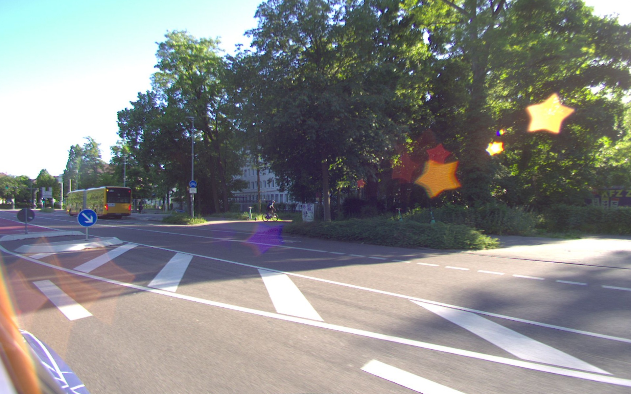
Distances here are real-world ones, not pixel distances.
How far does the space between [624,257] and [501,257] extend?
11.0 ft

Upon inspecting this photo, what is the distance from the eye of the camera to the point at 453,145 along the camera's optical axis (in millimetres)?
21753

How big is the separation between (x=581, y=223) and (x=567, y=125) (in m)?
5.02

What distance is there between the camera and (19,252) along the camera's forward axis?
9.98 metres

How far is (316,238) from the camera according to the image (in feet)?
48.3

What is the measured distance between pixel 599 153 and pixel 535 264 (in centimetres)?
1280

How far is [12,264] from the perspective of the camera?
818cm

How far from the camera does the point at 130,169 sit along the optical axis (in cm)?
7627

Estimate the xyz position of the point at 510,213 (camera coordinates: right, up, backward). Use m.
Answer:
(9.33, -0.81, -15.29)

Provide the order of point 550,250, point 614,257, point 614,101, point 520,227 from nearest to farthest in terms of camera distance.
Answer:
point 614,257 → point 550,250 → point 520,227 → point 614,101

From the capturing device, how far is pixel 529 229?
1469 cm

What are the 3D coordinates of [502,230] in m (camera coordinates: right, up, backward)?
(8.66, -1.53, -14.75)

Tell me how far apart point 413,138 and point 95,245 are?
1757cm

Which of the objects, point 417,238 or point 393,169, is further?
point 393,169

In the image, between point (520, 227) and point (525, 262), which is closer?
point (525, 262)

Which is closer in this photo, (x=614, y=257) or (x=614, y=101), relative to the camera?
(x=614, y=257)

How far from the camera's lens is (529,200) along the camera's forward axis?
19.1 metres

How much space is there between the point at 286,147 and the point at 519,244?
9749 mm

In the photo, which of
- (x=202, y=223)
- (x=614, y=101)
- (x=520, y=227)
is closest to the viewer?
(x=520, y=227)

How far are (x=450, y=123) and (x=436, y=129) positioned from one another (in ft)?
3.18

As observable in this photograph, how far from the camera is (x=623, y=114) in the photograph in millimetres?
16536

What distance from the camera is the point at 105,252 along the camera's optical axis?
9654mm

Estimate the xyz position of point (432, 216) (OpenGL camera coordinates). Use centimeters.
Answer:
(614, -100, -1656)
